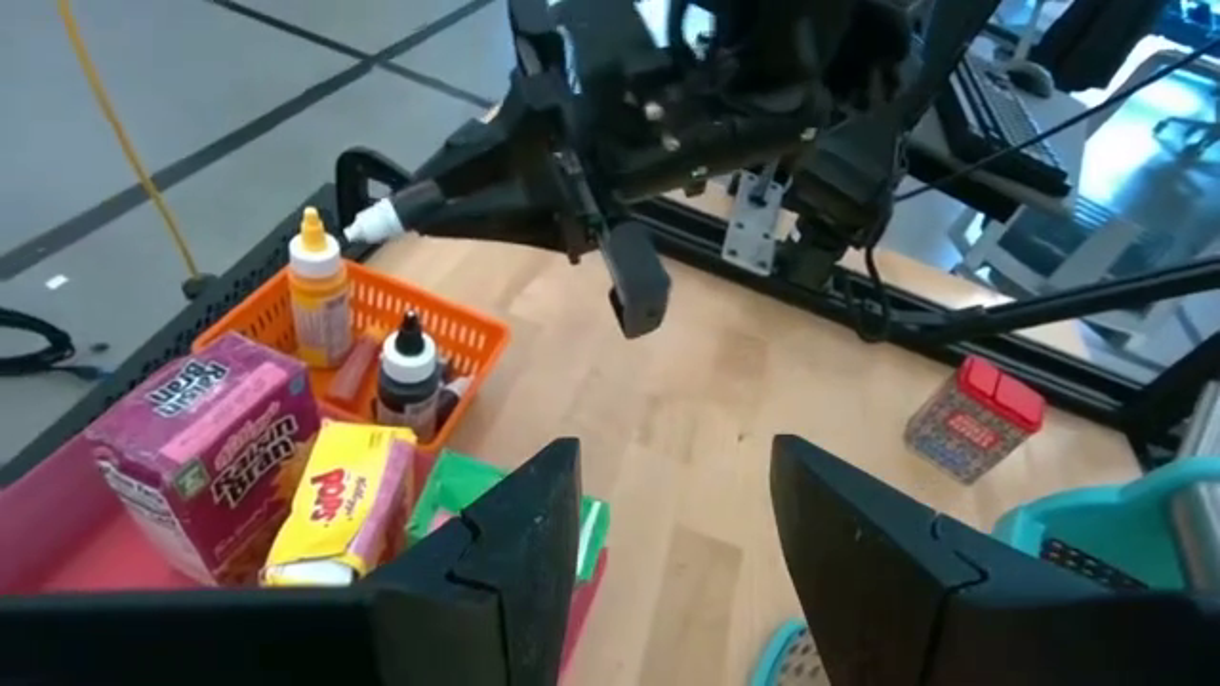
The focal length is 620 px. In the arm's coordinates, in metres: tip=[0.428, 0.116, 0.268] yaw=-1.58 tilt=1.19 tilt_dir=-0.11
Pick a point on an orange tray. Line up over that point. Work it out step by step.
Orange tray: at (467, 340)
Where the gripper would land: below the picture
Error right in the picture ≈ -0.063 m
Error up in the picture ≈ 0.245 m
Picture right, in the arm's axes = (cos(yaw), sin(yaw)) = (cos(-1.58), sin(-1.58)) = (-0.009, -1.000)
Picture up, in the arm's axes = (-sin(yaw), cos(yaw)) = (1.000, -0.009)
Move = error right × picture right + error up × picture up = -0.063 × (-0.009, -1.000) + 0.245 × (1.000, -0.009) = (0.246, 0.061) m
Goal = tip + move = (0.428, 0.116) + (0.246, 0.061) = (0.674, 0.177) m
Distance to move = √(0.246² + 0.061²) = 0.253 m
Lined up before moving (within 0.02 m)? 0.253 ≥ 0.02, so no
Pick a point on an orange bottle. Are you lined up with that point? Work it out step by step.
Orange bottle: at (315, 286)
Where the gripper would land: below the picture
Error right in the picture ≈ -0.153 m
Error up in the picture ≈ 0.226 m
Picture right, in the arm's axes = (cos(yaw), sin(yaw)) = (cos(-1.58), sin(-1.58)) = (-0.009, -1.000)
Picture up, in the arm's axes = (-sin(yaw), cos(yaw)) = (1.000, -0.009)
Move = error right × picture right + error up × picture up = -0.153 × (-0.009, -1.000) + 0.226 × (1.000, -0.009) = (0.227, 0.151) m
Goal = tip + move = (0.428, 0.116) + (0.227, 0.151) = (0.655, 0.267) m
Distance to move = √(0.227² + 0.151²) = 0.273 m
Lined up (within 0.02 m)? 0.273 ≥ 0.02, so no
